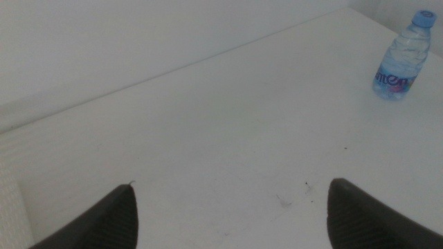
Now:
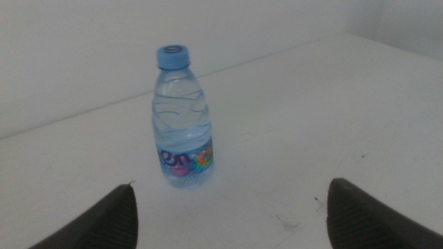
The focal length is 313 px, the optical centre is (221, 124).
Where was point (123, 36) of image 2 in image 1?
[151, 29]
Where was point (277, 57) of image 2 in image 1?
[283, 37]
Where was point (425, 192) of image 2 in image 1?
[387, 182]
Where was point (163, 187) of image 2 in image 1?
[191, 168]
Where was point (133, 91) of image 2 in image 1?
[157, 73]
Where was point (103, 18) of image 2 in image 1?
[135, 15]
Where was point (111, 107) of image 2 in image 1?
[138, 87]
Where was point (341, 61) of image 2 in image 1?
[341, 45]
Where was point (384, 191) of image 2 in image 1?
[357, 179]
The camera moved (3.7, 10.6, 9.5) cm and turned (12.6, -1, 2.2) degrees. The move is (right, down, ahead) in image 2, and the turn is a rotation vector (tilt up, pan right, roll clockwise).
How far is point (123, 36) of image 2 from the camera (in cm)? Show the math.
Same point in image 1: (151, 29)
Lens distortion: small
With the camera's turn undone = (151, 29) rotated by (-12.6, 1, -2.2) degrees = (157, 103)
Disparity in y = 103 - 36 = 67 px
Pixels from centre = 103 - 124 = -21 px
Depth = (focal length * move down - pixels from centre * move ahead) / disparity = (313 * 10.6 - (-21) * 9.5) / 67 = (3317.8 - (-199.5)) / 67 = 3517.3 / 67 = 52.5 cm
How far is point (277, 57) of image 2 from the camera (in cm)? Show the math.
Same point in image 1: (283, 37)
Lens distortion: small
With the camera's turn undone = (283, 37) rotated by (-12.6, 1, -2.2) degrees = (284, 105)
Disparity in y = 105 - 57 = 48 px
Pixels from centre = 105 - 124 = -19 px
Depth = (focal length * move down - pixels from centre * move ahead) / disparity = (313 * 10.6 - (-19) * 9.5) / 48 = (3317.8 - (-180.5)) / 48 = 3498.3 / 48 = 72.9 cm
